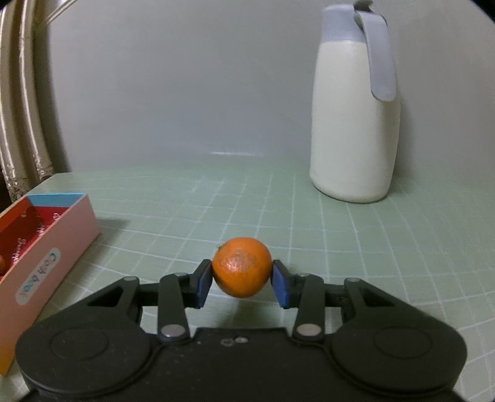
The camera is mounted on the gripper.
Measured side to side, is the tangerine at [241, 266] larger than 2 cm? Reply YES or NO.
YES.
Can you tell how far the tangerine at [241, 266] is from the camera?
I'd estimate 12 cm.
